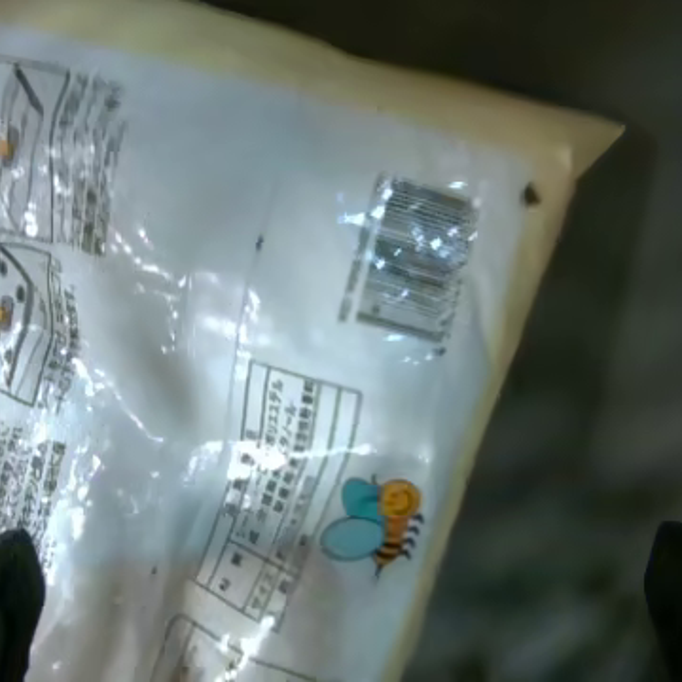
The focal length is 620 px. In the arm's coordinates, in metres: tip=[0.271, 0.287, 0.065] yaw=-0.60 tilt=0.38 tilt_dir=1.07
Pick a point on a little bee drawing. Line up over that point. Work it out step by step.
Little bee drawing: pixel (374, 533)
Where the gripper would land: (344, 549)
Error right in the picture ≈ 0.005 m
Error up in the picture ≈ 0.002 m
Picture right, in the arm's axes = (cos(yaw), sin(yaw)) = (cos(-0.60), sin(-0.60)) = (0.825, -0.565)
Picture up, in the arm's axes = (-sin(yaw), cos(yaw)) = (0.565, 0.825)
Move = error right * picture right + error up * picture up = 0.005 * (0.825, -0.565) + 0.002 * (0.565, 0.825) = (0.005, -0.001) m
Target = tip + move = (0.271, 0.287) + (0.005, -0.001) = (0.276, 0.286) m
Distance to move = sqrt(0.005^2 + (-0.001)^2) = 0.005 m
Lined up to begin with (within 0.02 m)? 0.005 < 0.02, so yes
